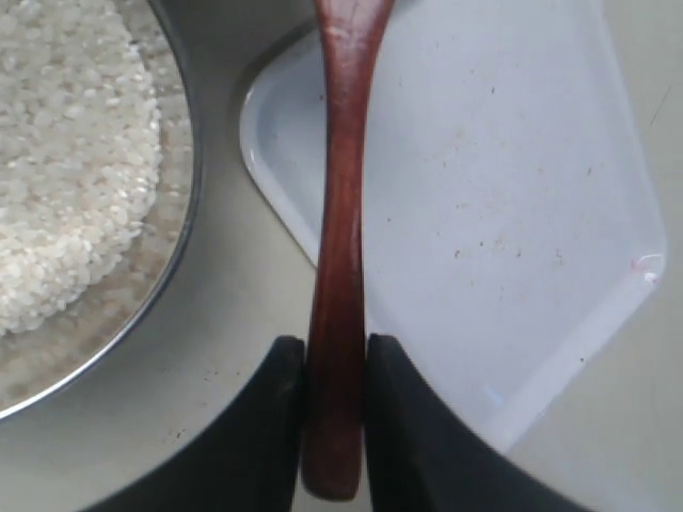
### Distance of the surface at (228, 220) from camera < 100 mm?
no

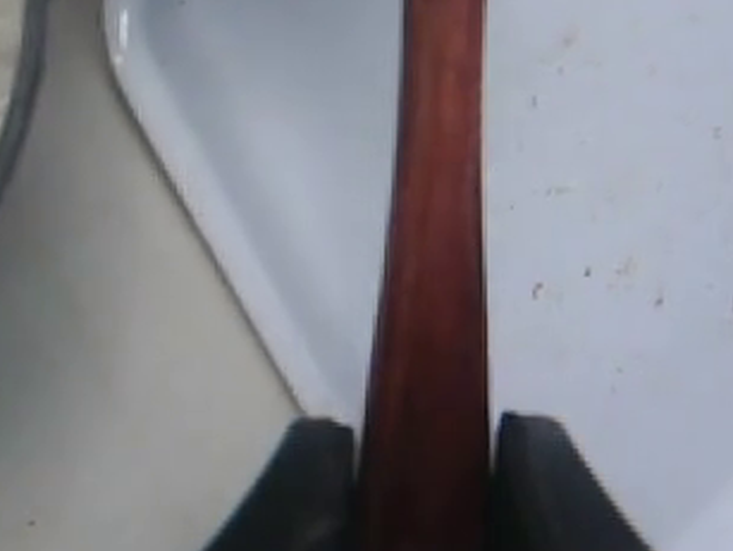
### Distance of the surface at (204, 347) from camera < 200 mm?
no

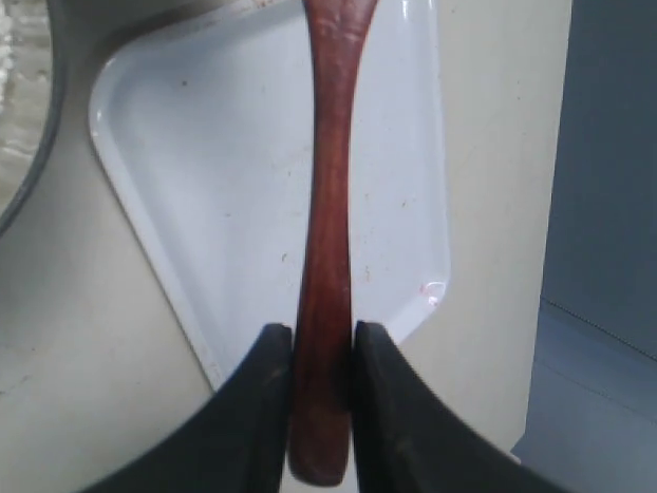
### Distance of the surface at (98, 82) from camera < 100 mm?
no

